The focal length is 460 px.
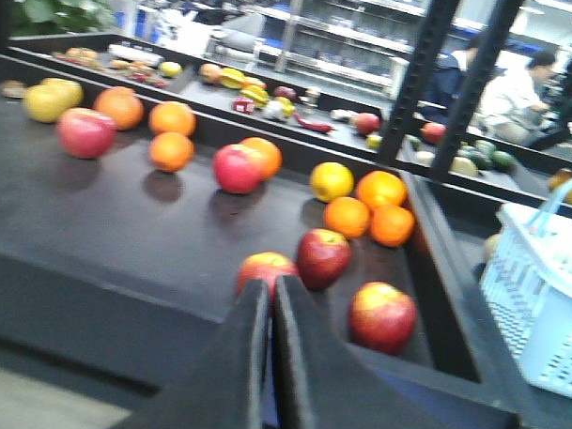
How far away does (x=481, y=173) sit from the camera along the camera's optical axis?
1563mm

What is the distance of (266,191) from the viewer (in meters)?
0.936

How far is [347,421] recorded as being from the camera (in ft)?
0.209

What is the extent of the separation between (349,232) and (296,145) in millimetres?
353

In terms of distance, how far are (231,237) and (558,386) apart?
1.517 feet

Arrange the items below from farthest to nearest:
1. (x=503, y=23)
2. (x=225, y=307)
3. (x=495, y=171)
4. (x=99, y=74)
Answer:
(x=495, y=171), (x=99, y=74), (x=503, y=23), (x=225, y=307)

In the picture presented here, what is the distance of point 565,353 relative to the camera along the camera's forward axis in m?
0.551

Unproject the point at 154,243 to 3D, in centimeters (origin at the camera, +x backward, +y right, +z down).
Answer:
(-64.6, -18.3, 4.1)

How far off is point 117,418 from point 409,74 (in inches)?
33.56

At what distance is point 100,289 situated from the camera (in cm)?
43.3

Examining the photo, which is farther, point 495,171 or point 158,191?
point 495,171

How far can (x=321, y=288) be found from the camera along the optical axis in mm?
638

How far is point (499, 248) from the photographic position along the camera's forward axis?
0.720 meters

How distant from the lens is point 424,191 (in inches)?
38.74

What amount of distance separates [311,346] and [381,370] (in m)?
0.367

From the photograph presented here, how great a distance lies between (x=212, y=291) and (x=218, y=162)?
32.8cm

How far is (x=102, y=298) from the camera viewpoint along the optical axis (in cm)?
43.6

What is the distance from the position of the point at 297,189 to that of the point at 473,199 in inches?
15.96

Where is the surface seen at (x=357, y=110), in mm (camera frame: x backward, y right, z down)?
(-1836, 283, -414)

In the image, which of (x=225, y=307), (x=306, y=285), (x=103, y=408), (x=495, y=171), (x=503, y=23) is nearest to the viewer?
(x=225, y=307)

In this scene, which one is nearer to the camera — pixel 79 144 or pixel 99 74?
pixel 79 144

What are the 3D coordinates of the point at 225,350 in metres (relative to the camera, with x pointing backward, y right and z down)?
(-0.085, -0.011, 0.024)

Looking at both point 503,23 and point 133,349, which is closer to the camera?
point 133,349
